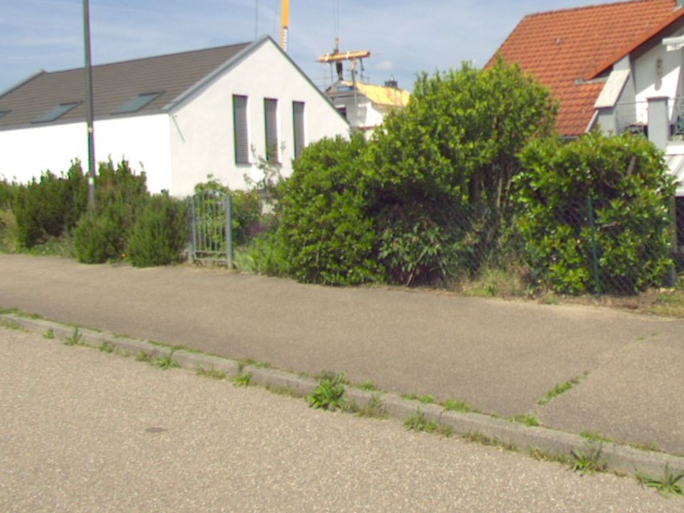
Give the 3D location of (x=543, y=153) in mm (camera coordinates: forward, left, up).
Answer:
(8743, -2208, 1084)

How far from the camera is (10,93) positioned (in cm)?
3458

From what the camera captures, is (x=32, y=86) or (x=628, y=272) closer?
(x=628, y=272)

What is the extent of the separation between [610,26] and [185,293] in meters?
14.4

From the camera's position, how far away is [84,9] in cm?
1475

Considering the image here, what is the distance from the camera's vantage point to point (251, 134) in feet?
92.5

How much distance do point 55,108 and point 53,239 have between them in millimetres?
14669

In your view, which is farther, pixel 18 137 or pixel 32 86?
pixel 32 86

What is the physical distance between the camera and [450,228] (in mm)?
9708

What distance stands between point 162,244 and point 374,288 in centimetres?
474

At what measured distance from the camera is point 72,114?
95.2 ft

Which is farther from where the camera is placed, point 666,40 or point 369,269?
point 666,40

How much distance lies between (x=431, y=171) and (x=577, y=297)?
2.13m

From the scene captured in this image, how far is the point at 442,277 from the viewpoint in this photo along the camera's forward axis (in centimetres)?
991

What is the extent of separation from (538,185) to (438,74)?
203cm

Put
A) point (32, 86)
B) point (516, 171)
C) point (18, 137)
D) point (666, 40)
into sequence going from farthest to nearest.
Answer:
point (32, 86), point (18, 137), point (666, 40), point (516, 171)

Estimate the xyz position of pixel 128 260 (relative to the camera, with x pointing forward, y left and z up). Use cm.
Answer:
(1374, 342, -4)

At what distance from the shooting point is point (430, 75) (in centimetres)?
996

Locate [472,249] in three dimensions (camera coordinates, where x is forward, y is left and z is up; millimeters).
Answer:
(9502, -1541, 75)

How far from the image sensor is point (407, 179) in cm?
973

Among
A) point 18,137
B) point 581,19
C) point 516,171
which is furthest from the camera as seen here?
point 18,137

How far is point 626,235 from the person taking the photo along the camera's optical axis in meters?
8.25

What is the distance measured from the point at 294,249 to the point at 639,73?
1067 centimetres
